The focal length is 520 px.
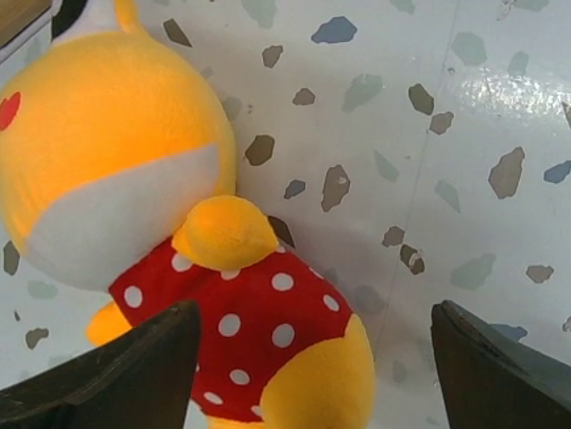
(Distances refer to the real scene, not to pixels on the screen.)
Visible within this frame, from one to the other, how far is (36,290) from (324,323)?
19.6 centimetres

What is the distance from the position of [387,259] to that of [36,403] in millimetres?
168

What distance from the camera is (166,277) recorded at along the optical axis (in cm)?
18.4

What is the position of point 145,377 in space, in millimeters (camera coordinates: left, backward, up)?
(28, -104, -33)

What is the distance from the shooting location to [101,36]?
187 mm

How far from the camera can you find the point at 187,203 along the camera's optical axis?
0.595 feet

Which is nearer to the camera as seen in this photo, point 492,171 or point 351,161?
point 492,171

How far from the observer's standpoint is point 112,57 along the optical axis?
6.99 inches

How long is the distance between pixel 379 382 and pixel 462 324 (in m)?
0.120

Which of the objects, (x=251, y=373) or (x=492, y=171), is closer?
(x=251, y=373)

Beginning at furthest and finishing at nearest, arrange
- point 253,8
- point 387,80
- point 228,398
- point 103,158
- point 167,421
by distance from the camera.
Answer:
point 253,8, point 387,80, point 228,398, point 103,158, point 167,421

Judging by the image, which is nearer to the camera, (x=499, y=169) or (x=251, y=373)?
(x=251, y=373)

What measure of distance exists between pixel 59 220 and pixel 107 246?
0.056ft

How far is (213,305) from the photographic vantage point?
180 millimetres

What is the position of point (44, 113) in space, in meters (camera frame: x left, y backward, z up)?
(0.078, -0.174, 0.032)

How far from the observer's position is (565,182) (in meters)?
0.195

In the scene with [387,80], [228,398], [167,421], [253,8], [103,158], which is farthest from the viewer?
[253,8]

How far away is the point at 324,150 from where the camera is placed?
0.757ft

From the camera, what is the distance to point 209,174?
185 millimetres

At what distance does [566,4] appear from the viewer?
0.632 feet

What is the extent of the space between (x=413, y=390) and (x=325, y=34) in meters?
0.160

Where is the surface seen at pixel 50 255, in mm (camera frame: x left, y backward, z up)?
(84, -189, -15)

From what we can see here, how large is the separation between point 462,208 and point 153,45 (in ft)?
0.439
